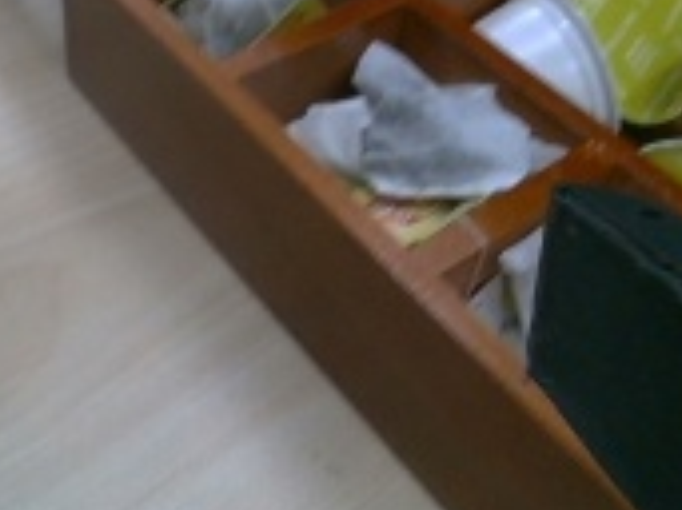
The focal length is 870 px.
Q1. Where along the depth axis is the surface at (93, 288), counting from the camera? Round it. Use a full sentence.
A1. In this image, the depth of the surface at (93, 288) is roughly 8 inches.

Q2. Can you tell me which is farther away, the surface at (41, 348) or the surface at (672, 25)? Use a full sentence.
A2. Between the surface at (41, 348) and the surface at (672, 25), the one lying at greater depth is the surface at (672, 25).

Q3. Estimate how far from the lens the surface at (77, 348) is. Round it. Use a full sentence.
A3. The surface at (77, 348) lies at roughly 8 inches from the camera.

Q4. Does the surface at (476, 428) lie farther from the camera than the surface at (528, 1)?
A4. No

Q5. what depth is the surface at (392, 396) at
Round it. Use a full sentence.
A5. Relative to the camera, the surface at (392, 396) sits at a depth of 8 inches.

